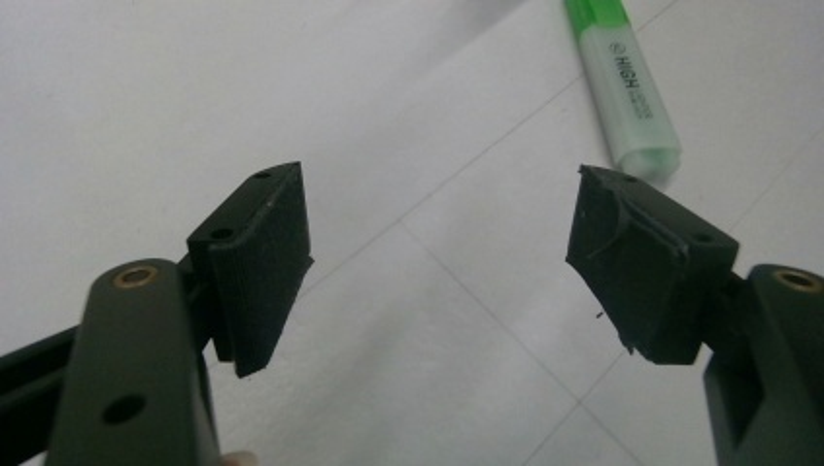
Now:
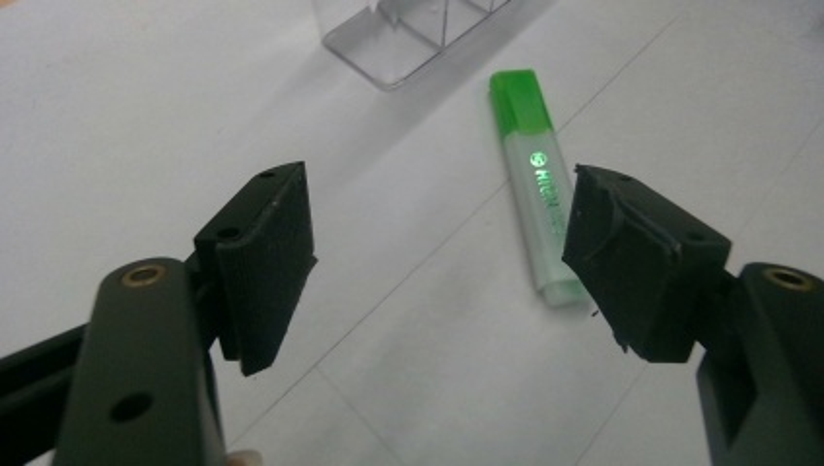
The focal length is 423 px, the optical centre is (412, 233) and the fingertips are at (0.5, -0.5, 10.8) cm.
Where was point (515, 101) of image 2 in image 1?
out of view
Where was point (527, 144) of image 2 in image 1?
[605, 37]
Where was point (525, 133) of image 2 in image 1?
[604, 25]
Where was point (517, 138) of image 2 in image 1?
[595, 32]
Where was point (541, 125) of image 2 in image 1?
[619, 19]
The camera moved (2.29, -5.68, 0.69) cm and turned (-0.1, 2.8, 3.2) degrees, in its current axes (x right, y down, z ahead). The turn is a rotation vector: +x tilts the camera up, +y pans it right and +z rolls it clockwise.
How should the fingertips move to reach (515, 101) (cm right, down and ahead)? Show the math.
In image 1: out of view, so can't triangulate
Depth by eye ≈ 20.3 cm
Right of the camera = (x - centre x) * depth / focal length = (515 - 412) * 20.3 / 423 = 4.9 cm
Down from the camera = (y - centre y) * depth / focal length = (101 - 233) * 20.3 / 423 = -6.3 cm
From the fingertips = (right, down, depth) - fingertips = (4.9, -6.3, 20.3) - (0.5, -0.5, 10.8) = (4.4, -5.8, 9.5) cm
Is that point where the fingertips would close? no
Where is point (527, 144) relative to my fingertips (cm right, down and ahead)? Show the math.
In image 1: (605, 37)
Lens distortion: small
Without the rotation = (605, 37) rotated by (0.1, -2.8, -3.2) degrees = (570, 30)
Disparity in y = 30 - 144 = -114 px
Pixels from centre = 30 - 233 = -203 px
Depth = (focal length * move down - pixels from centre * move ahead) / disparity = (423 * (-5.68) - (-203) * 0.69) / (-114) = (-2402.64 - (-140.07)) / (-114) = -2262.57 / (-114) = 19.8 cm
Right of the camera = (x - centre x) * depth / focal length = (527 - 412) * 19.8 / 423 = 5.4 cm
Down from the camera = (y - centre y) * depth / focal length = (144 - 233) * 19.8 / 423 = -4.2 cm
From the fingertips = (right, down, depth) - fingertips = (5.4, -4.2, 19.8) - (0.5, -0.5, 10.8) = (4.9, -3.7, 9.0) cm
Is that point where the fingertips would close? no
